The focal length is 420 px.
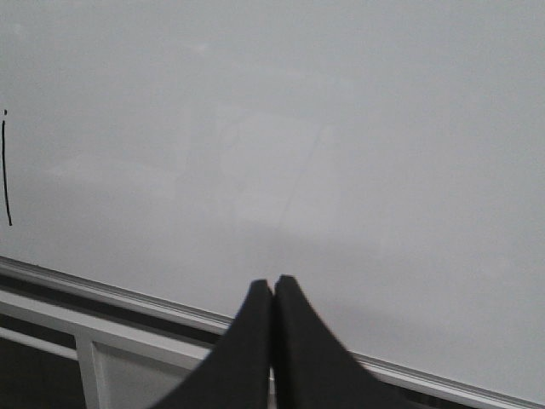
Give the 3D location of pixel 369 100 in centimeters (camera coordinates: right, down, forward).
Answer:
(5.8, -6.0, 26.2)

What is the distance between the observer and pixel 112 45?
288 millimetres

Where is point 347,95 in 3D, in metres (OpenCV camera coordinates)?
(0.045, -0.064, 0.264)

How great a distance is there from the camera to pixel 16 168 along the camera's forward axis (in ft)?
1.16

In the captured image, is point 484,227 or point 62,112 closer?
point 484,227

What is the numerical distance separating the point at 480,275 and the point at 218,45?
9.22 inches

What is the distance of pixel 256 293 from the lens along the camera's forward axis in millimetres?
101

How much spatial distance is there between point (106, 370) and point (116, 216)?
199mm

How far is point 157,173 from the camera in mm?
319

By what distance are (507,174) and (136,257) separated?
0.946 feet

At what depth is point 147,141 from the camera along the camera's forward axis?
31.1cm

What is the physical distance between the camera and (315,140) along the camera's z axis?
28.0 cm

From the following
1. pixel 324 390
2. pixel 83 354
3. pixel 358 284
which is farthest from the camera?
pixel 83 354

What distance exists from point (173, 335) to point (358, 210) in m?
0.22

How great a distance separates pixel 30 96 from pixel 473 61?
0.31 metres

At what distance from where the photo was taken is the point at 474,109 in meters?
0.25

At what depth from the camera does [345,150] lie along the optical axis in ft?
0.91

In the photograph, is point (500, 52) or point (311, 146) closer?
point (500, 52)

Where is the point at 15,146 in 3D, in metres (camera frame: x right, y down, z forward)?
(-0.212, -0.040, 0.343)

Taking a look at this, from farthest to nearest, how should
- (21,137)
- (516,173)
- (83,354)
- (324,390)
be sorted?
(83,354)
(21,137)
(516,173)
(324,390)

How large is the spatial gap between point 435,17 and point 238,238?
0.652 ft

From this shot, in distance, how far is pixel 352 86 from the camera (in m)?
0.26

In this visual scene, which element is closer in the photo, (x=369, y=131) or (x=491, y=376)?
(x=369, y=131)
